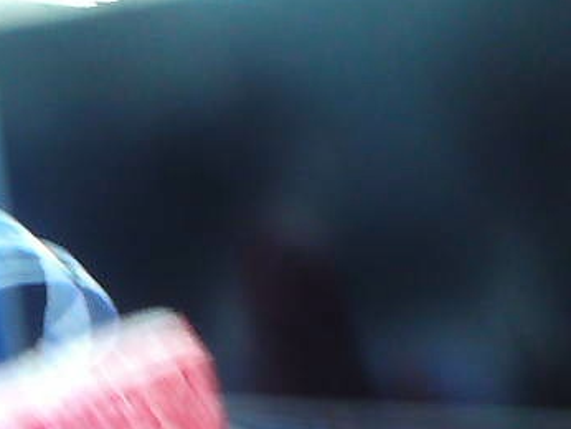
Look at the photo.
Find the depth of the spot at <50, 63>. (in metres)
0.623 metres
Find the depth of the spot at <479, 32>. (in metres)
0.499 metres
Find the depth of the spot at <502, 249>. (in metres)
0.521 metres
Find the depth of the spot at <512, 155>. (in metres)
0.507 metres
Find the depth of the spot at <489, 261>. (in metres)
0.526 metres
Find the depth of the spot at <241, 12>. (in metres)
0.551 metres
